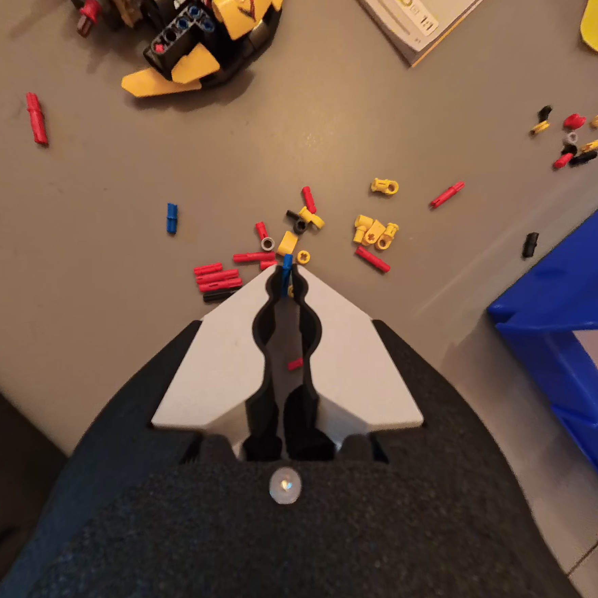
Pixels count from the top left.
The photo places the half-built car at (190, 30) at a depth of 5.0 inches.
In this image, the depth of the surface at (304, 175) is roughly 6.4 inches.
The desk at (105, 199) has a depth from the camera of 5.7 inches.
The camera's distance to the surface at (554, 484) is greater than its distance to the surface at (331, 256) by 1.3 inches.
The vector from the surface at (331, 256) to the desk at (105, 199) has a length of 5.1 inches.
